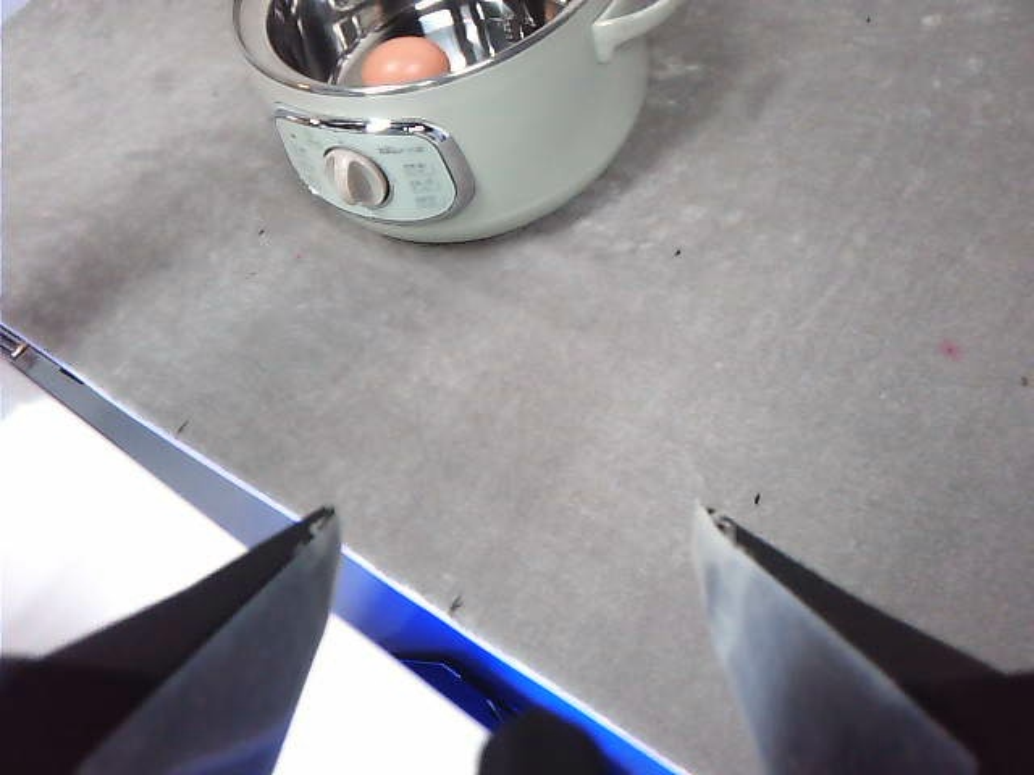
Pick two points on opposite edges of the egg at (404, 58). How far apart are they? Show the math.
True size ≈ 5.5 cm
Opposite edges: (362, 65), (445, 53)
Apparent size = sqrt((445 - 362)^2 + (65 - 53)^2) = 84 px
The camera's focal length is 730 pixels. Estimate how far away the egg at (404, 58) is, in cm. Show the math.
Depth = focal length * true size / apparent size = 730 * 5.5 / 84 = 47.8 cm
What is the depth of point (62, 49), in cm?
69.9
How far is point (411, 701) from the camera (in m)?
0.352
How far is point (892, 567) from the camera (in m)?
0.336
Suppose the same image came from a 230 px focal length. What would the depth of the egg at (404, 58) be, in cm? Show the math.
Depth = focal length * true size / apparent size = 230 * 5.5 / 84 = 15.1 cm
